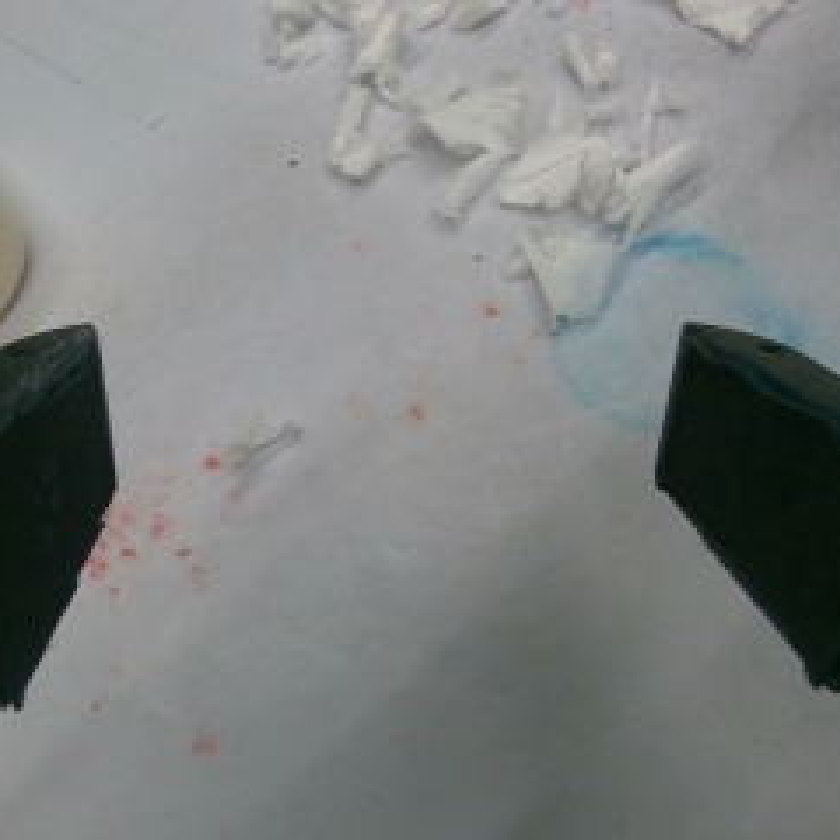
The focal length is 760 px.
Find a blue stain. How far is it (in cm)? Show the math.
Location: (684, 281)
Endpoints: (566, 381), (759, 273)
Size in the image = √((759 − 566)² + (381 − 273)²) = 221 px
Physical size ≈ 4.5 cm
Depth = focal length × physical size / size in the image = 760 × 4.5 / 221 = 15.5 cm
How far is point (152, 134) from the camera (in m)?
0.248
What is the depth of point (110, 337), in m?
0.200
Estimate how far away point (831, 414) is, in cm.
7.7
